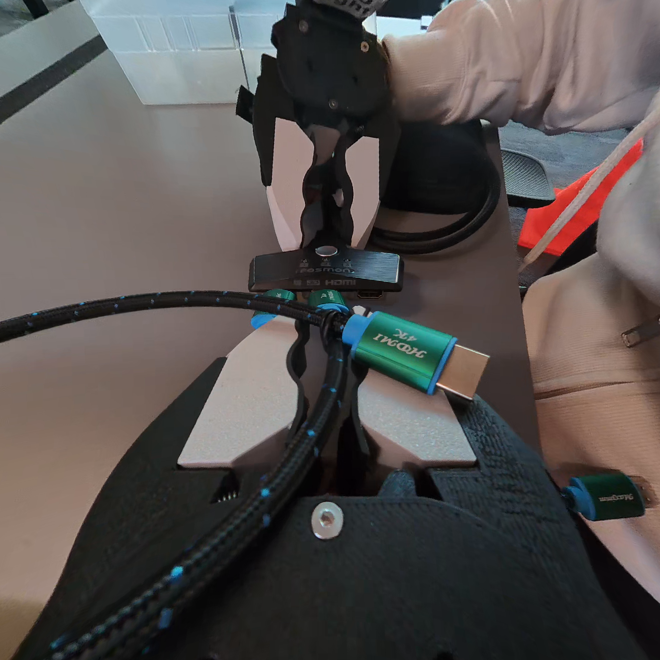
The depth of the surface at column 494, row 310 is 20.3 centimeters.
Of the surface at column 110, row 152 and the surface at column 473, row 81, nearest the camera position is the surface at column 473, row 81.
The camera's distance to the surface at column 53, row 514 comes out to 14.3 centimeters.
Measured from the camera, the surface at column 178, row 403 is 7.7 centimeters away.
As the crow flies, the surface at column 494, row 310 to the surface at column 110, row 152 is 40.6 centimeters.
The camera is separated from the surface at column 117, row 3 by 26.3 centimeters.
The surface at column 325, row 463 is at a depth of 15.5 centimeters.
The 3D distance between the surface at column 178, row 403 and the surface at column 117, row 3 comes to 41.1 centimeters.
